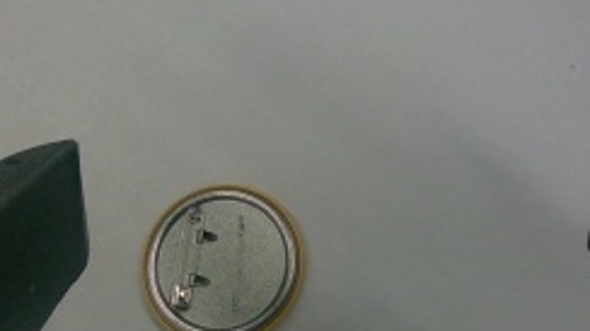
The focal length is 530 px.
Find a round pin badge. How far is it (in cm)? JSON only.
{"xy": [221, 269], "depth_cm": 14.6}
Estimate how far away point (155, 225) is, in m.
0.15
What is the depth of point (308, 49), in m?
0.18
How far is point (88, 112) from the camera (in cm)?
16.9
